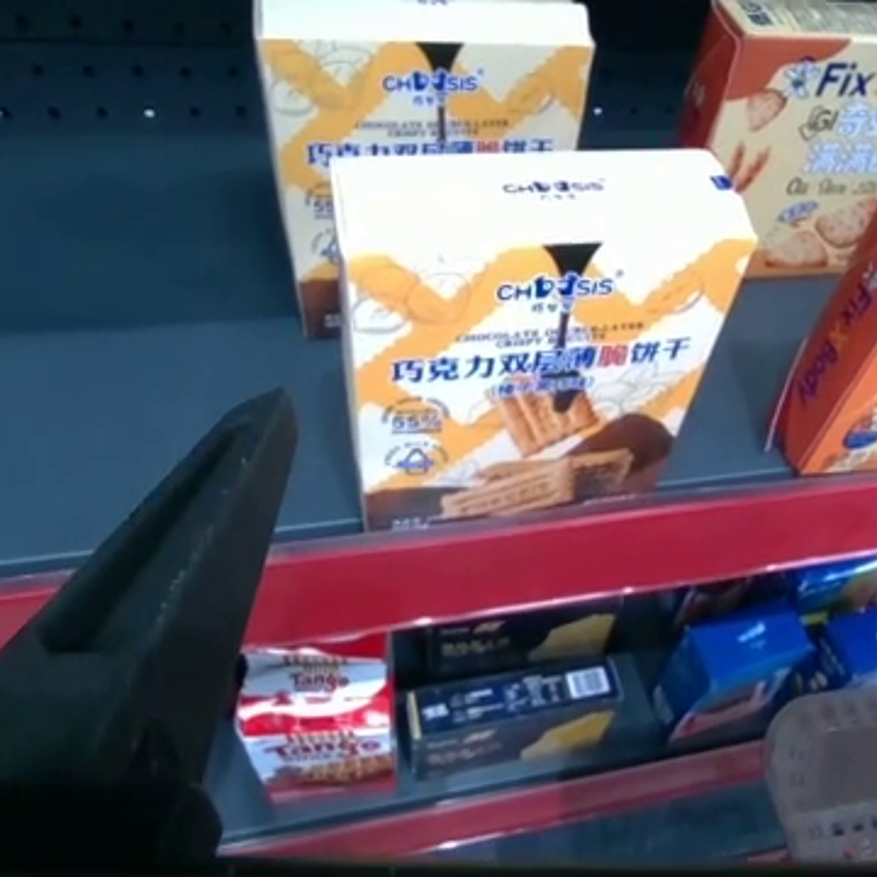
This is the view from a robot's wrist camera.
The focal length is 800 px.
The true width of the cream biscuit box is 118 mm.
